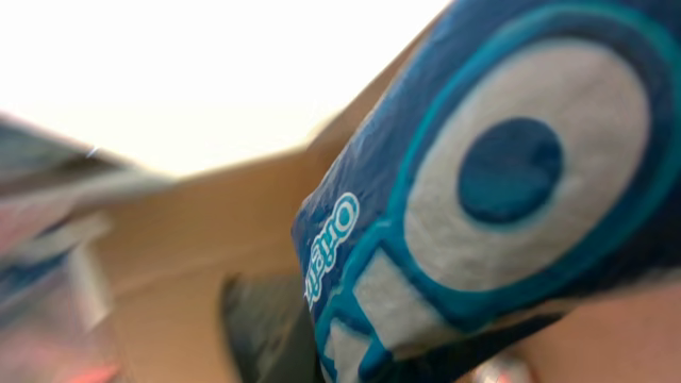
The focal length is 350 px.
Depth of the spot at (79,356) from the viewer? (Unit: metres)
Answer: 0.83 m
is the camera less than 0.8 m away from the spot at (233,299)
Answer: yes
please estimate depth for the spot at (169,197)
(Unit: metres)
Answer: 0.92 m
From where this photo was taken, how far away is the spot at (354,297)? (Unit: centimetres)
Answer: 8 cm
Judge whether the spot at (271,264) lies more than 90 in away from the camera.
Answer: no
